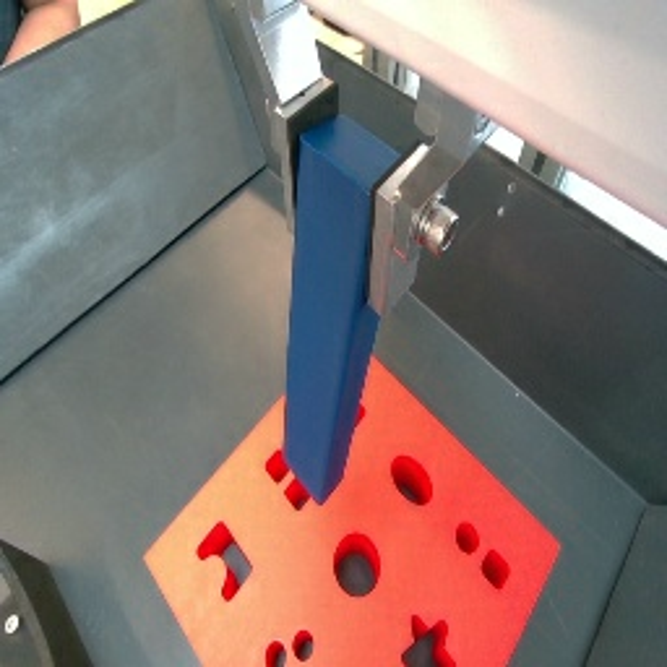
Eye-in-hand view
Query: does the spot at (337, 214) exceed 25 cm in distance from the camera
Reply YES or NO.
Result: NO
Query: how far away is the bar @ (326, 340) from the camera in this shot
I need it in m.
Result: 0.154 m
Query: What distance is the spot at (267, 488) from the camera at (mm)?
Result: 332 mm
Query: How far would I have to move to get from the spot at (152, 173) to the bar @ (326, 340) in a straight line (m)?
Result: 0.445 m
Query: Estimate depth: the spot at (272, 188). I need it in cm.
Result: 56.7 cm
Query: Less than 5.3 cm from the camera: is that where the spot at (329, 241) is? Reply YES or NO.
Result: NO
